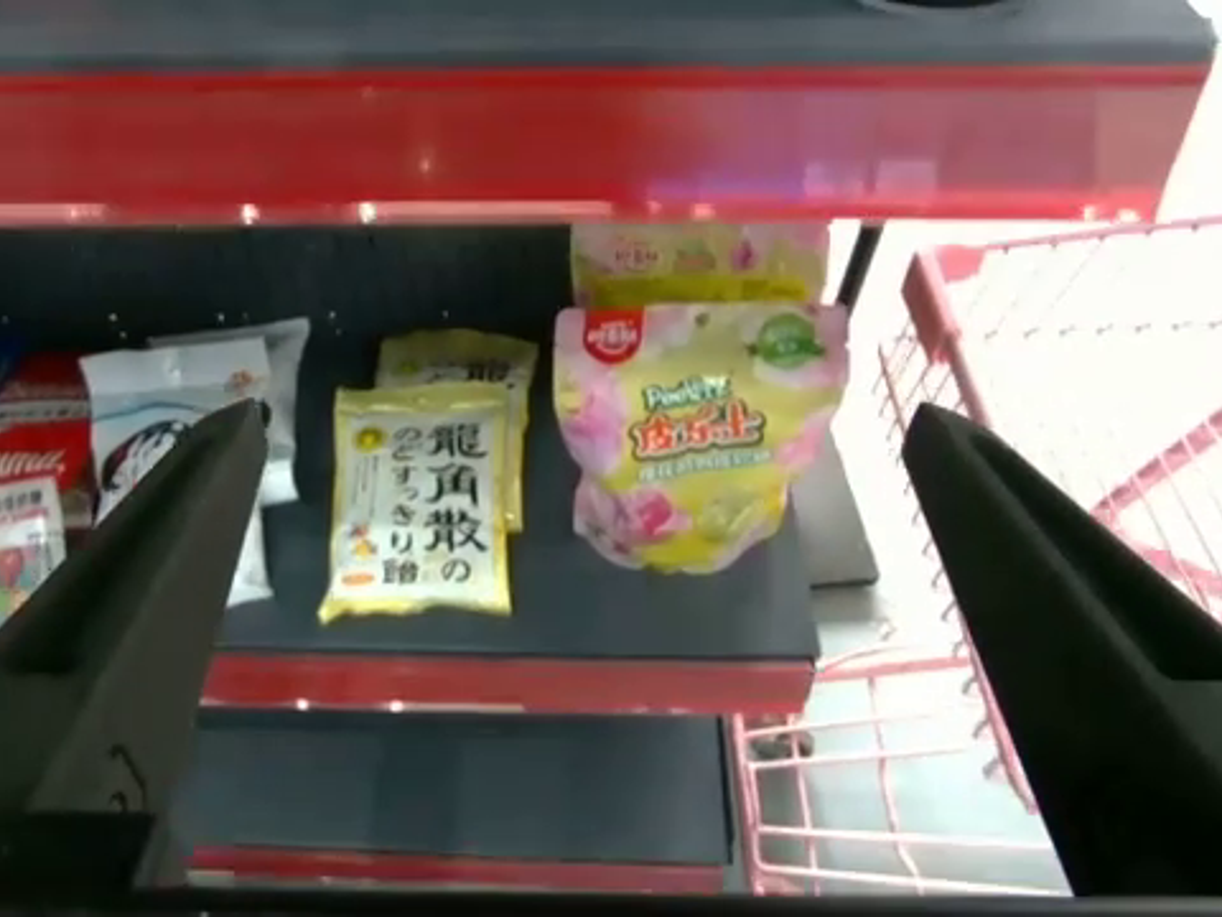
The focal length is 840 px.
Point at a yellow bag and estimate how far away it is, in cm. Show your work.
Position in the image: (421, 434)
Opposite edges: (335, 503), (506, 501)
Size in the image = sqrt((506 - 335)**2 + (503 - 501)**2) = 171 px
Physical size ~ 12.3 cm
Depth = focal length * physical size / size in the image = 840 * 12.3 / 171 = 60.4 cm
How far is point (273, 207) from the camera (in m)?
0.238
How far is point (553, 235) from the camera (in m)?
0.635
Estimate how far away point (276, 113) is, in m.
0.227
